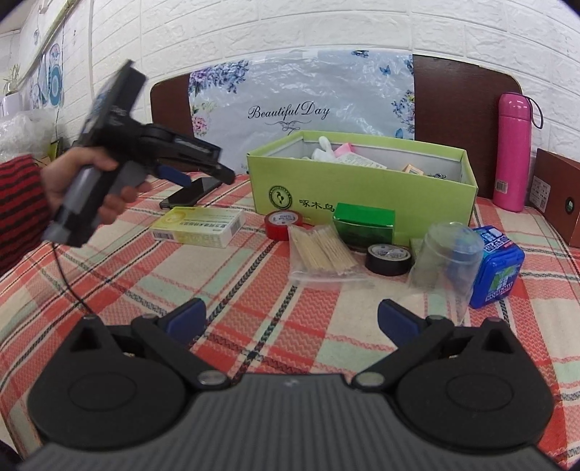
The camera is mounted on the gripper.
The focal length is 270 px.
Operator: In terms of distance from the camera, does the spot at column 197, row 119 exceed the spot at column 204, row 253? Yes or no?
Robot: yes
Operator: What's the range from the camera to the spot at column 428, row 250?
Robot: around 169 millimetres
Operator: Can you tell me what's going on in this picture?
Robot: A black gripper reaches over a table with a striped, checked cloth holding small boxes, tape rolls and a large open box, while a blurry hand holds a black device at the left.
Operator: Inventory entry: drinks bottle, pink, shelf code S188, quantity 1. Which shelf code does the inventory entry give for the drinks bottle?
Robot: The entry gives the shelf code S188.
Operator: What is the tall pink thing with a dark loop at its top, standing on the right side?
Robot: It looks like a pink bottle with a carrying loop.
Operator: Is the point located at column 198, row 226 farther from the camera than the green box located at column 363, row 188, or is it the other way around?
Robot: the point located at column 198, row 226
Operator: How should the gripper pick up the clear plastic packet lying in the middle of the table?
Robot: Pinch it gently by an edge.
